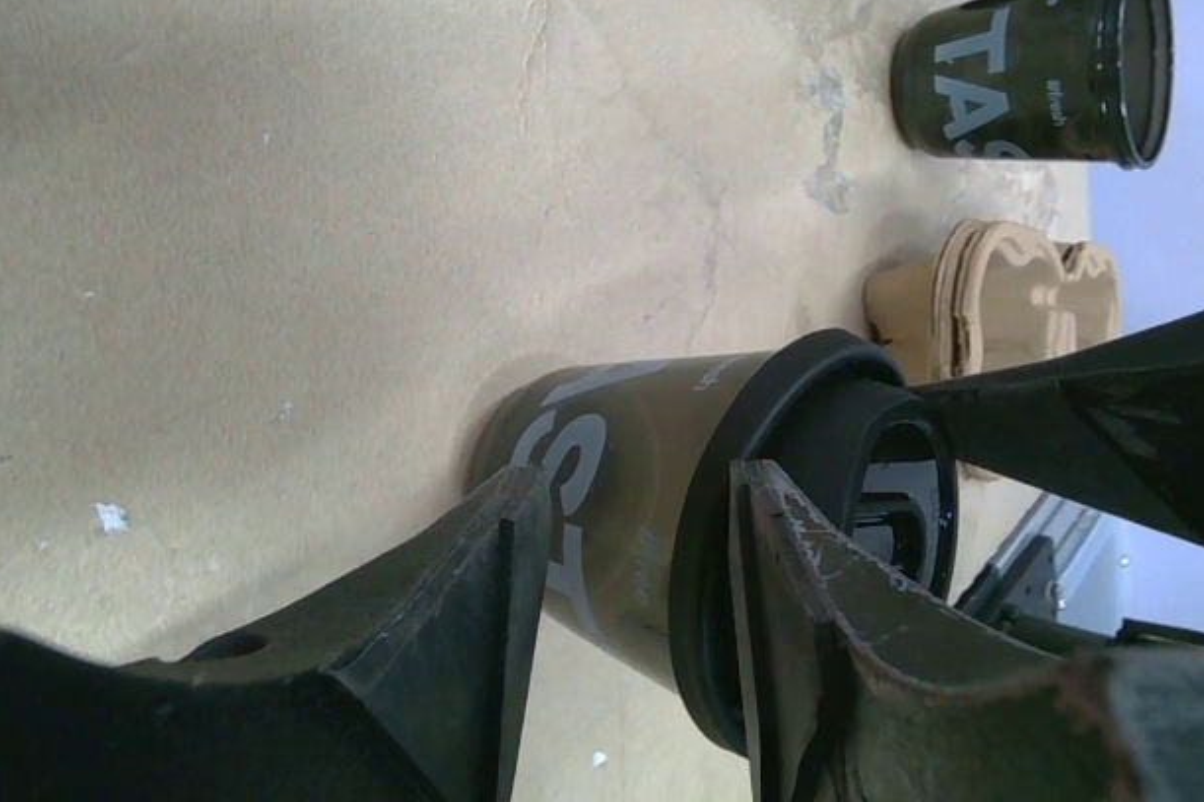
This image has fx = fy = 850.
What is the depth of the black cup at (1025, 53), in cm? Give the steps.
Real size: about 11.2 cm
Edge pixels: (895, 53), (1171, 53)
Size in the image = 1171 - 895 = 276 px
Depth = focal length * real size / size in the image = 850 * 11.2 / 276 = 34.5 cm
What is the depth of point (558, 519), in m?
0.18
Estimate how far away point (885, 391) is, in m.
0.17
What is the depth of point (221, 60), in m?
0.17
